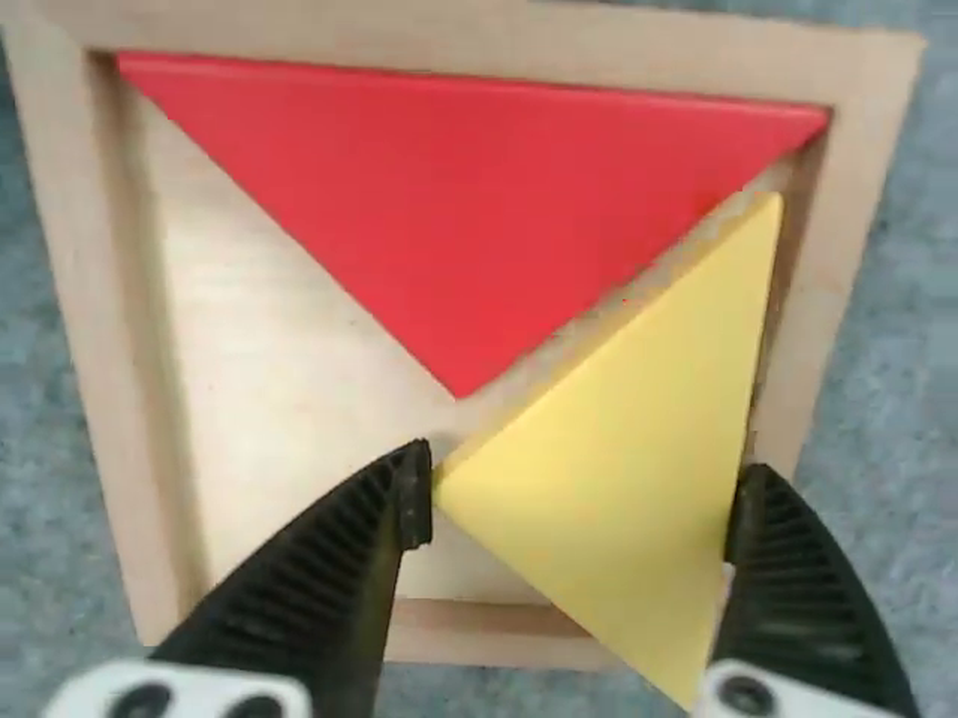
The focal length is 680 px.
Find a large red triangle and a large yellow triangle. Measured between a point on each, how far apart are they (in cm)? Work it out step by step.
Large red triangle: pixel (464, 195), depth ≈ 10.8 cm
Large yellow triangle: pixel (629, 449), depth ≈ 11.9 cm
Difference in the image plane ≈ 5.1 cm
Depth difference = 11.9 - 10.8 = 1.1 cm
Distance = sqrt(difference in the image plane^2 + depth difference^2) = sqrt(5.1^2 + 1.1^2) = 5.2 cm
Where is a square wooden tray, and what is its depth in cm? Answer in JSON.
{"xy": [89, 374], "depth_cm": 11.6}
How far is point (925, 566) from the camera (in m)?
0.154
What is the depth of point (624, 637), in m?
0.134
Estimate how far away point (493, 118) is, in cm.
10.4
